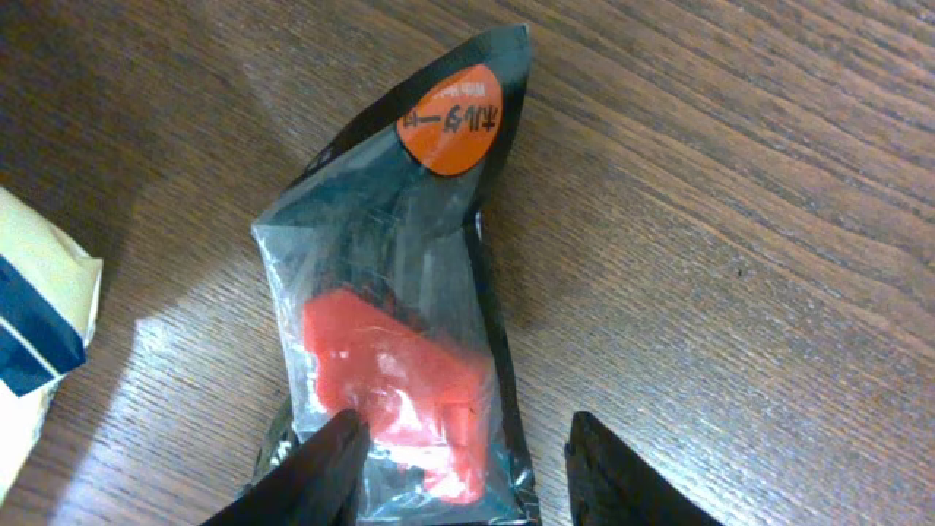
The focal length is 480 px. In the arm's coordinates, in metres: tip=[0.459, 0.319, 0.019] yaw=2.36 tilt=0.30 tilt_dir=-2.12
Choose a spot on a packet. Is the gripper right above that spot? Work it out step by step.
Packet: at (368, 231)
Going straight down, the gripper lands at: (462, 433)
Error right in the picture ≈ -0.018 m
Error up in the picture ≈ 0.040 m
Picture right, in the arm's axes = (cos(yaw), sin(yaw)) = (cos(2.36), sin(2.36)) = (-0.710, 0.704)
Picture up, in the arm's axes = (-sin(yaw), cos(yaw)) = (-0.704, -0.710)
Move = error right * picture right + error up * picture up = -0.018 * (-0.710, 0.704) + 0.040 * (-0.704, -0.710) = (-0.015, -0.041) m
New position = tip + move = (0.459, 0.319) + (-0.015, -0.041) = (0.444, 0.278) m
Distance to move = sqrt((-0.015)^2 + (-0.041)^2) = 0.044 m
Lined up (within 0.02 m)? 0.044 >= 0.02, so no
